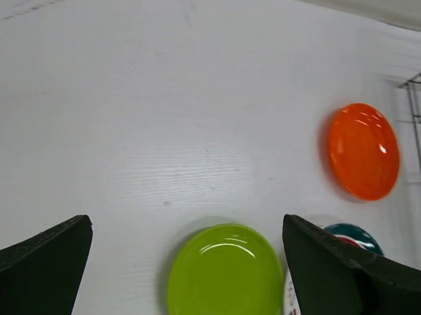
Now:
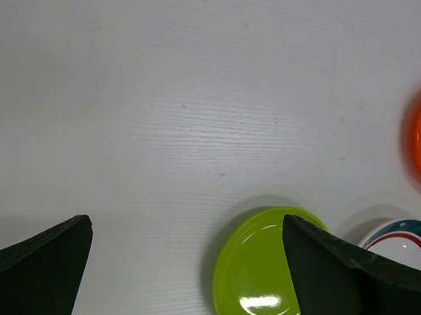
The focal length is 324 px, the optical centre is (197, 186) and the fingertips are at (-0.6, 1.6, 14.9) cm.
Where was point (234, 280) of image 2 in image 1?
[188, 296]
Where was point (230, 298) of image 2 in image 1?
[186, 313]
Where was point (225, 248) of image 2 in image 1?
[175, 267]
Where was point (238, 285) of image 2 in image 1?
[192, 301]
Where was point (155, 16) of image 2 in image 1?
[93, 78]
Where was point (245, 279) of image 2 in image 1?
[198, 294]
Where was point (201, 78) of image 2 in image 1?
[137, 124]
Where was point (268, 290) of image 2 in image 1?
[220, 303]
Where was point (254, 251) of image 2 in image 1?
[203, 268]
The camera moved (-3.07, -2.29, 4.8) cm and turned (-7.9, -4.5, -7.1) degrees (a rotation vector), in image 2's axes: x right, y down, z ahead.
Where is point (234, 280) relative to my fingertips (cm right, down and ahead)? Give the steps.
Match in image 1: (188, 296)
Lens distortion: small
Corrected for the turn = (188, 296) rotated by (7.9, 4.5, 7.1) degrees = (203, 248)
Shift in y = 248 − 280 = -32 px
Pixels from centre = 248 − 186 = 62 px
Depth = (focal length × move down − pixels from centre × move ahead) / shift = (324 × (-2.29) − 62 × 4.8) / (-32) = (-741.96 − 297.6) / (-32) = -1039.56 / (-32) = 32.5 cm
Right of the camera = (x − centre x) × depth / focal length = (234 − 197) × 32.5 / 324 = 3.7 cm
Down from the camera = (y − centre y) × depth / focal length = (280 − 186) × 32.5 / 324 = 9.4 cm
Offset = (right, down, depth) − fingertips = (3.7, 9.4, 32.5) − (-0.6, 1.6, 14.9) = (4.3, 7.8, 17.6) cm
Between the fingers? no
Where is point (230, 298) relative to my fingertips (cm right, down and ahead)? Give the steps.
Match in image 1: (186, 313)
Lens distortion: small
Corrected for the turn = (186, 313) rotated by (7.9, 4.5, 7.1) degrees = (199, 263)
Shift in y = 263 − 298 = -35 px
Pixels from centre = 263 − 186 = 77 px
Depth = (focal length × move down − pixels from centre × move ahead) / shift = (324 × (-2.29) − 77 × 4.8) / (-35) = (-741.96 − 369.6) / (-35) = -1111.56 / (-35) = 31.8 cm
Right of the camera = (x − centre x) × depth / focal length = (230 − 197) × 31.8 / 324 = 3.2 cm
Down from the camera = (y − centre y) × depth / focal length = (298 − 186) × 31.8 / 324 = 11.0 cm
Offset = (right, down, depth) − fingertips = (3.2, 11.0, 31.8) − (-0.6, 1.6, 14.9) = (3.8, 9.4, 16.9) cm
Between the fingers? no
